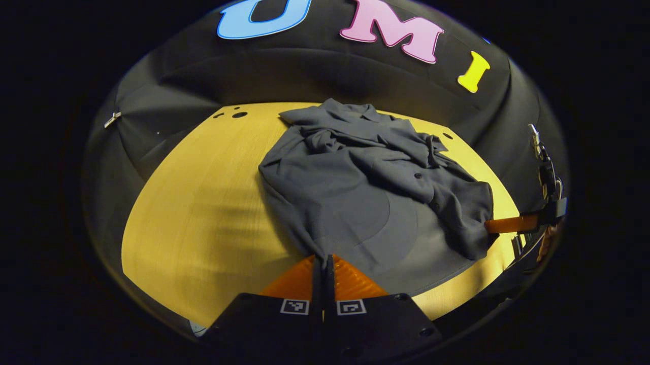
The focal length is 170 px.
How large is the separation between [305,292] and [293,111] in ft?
1.425

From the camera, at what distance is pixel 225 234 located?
17.6cm

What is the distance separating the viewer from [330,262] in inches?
4.90

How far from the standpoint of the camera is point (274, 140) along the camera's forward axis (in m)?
0.338

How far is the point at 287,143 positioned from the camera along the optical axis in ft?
0.991

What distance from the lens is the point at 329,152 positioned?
0.876ft

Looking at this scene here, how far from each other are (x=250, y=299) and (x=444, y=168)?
41.1 cm

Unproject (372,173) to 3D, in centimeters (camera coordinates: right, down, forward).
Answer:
(8.0, -2.6, 25.5)

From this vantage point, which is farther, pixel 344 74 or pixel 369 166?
pixel 344 74

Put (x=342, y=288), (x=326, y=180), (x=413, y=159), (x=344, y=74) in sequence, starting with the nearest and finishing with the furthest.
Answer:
(x=342, y=288)
(x=326, y=180)
(x=413, y=159)
(x=344, y=74)

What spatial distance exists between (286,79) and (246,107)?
0.638 feet

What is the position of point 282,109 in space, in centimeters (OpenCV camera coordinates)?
(-14.1, -29.9, 47.8)

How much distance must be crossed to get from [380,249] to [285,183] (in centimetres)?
16.3

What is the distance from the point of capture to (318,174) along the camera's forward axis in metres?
0.248

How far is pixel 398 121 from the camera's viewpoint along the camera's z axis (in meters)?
0.445

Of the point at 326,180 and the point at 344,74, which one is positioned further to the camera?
the point at 344,74

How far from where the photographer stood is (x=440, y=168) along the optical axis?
293mm
